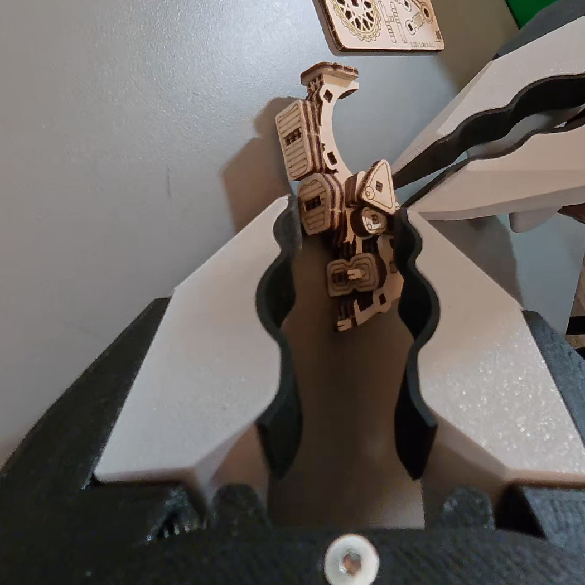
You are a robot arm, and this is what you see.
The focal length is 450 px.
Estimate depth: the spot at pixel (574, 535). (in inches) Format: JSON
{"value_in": 2.1}
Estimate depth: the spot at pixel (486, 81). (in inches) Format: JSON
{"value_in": 6.0}
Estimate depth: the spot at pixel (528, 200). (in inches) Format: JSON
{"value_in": 5.4}
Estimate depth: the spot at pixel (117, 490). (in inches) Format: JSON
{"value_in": 2.7}
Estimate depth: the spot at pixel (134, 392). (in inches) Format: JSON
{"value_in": 3.2}
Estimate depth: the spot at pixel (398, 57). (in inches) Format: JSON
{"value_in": 8.1}
